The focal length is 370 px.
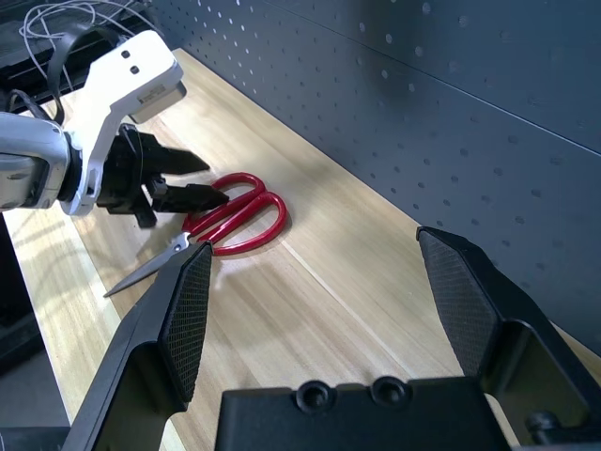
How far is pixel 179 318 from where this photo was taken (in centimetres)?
9.2

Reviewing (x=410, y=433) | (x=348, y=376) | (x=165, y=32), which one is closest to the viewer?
(x=410, y=433)

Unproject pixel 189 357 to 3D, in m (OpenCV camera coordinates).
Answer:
(-0.028, 0.035, 0.097)

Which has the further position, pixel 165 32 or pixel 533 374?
pixel 165 32

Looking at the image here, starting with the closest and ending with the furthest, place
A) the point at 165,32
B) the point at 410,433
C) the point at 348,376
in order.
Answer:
the point at 410,433 < the point at 348,376 < the point at 165,32

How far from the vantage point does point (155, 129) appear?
0.406 meters

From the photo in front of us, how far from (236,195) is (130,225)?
0.098 m

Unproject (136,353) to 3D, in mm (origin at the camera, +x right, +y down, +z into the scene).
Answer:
(-34, 27, 78)

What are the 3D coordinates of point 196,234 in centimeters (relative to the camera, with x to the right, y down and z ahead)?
(-8.5, 0.8, 31.4)

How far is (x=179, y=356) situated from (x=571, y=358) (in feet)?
0.275

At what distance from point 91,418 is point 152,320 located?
0.96 inches

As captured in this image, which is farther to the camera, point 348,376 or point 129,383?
point 348,376

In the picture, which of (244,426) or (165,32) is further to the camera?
(165,32)

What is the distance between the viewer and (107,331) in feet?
0.891

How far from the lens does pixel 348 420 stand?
0.192 ft

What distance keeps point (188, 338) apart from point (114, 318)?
0.215 meters

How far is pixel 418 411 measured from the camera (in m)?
0.059

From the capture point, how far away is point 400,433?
56 mm

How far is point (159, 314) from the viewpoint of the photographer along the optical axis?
0.087 metres

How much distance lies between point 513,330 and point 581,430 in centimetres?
2.1

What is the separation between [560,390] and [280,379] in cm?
19.7

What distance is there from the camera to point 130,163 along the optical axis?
0.250 m

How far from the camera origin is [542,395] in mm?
73
